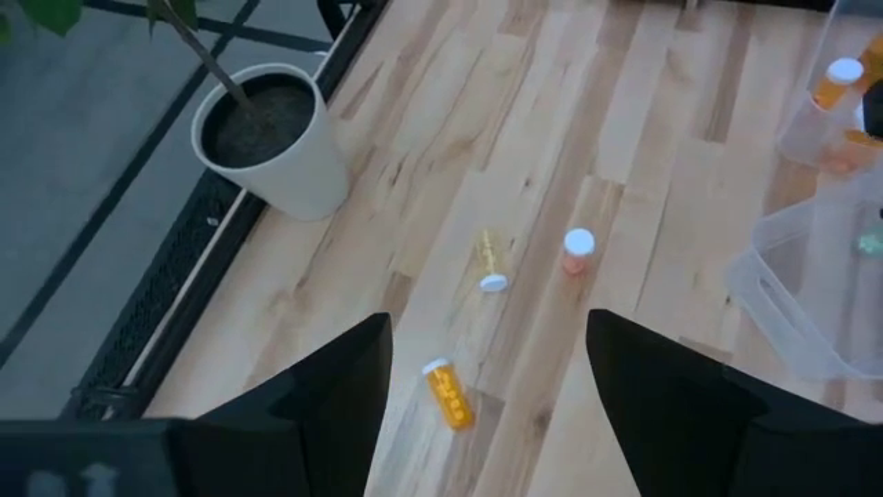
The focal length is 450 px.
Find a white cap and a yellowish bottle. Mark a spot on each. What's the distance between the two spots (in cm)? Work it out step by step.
White cap: at (581, 239), depth ≈ 41.1 cm
Yellowish bottle: at (439, 373), depth ≈ 43.2 cm
Difference across the image ≈ 18.3 cm
Depth difference = 43.2 - 41.1 = 2.1 cm
Straight-line distance = sqrt(difference across the image^2 + depth difference^2) = sqrt(18.3^2 + 2.1^2) = 18.4 cm
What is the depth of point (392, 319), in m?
0.478
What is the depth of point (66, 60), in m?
2.200
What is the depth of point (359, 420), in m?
0.081
